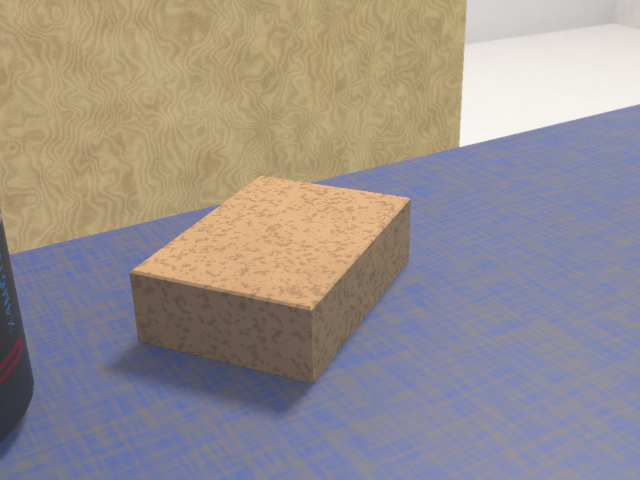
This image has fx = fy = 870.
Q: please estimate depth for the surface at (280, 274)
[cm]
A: roughly 28.6 cm
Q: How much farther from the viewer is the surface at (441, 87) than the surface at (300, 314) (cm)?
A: roughly 51.4 cm
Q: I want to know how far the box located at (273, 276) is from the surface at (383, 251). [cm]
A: roughly 5.4 cm
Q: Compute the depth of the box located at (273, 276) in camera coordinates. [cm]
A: roughly 28.5 cm
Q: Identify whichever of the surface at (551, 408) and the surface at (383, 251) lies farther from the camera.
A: the surface at (383, 251)
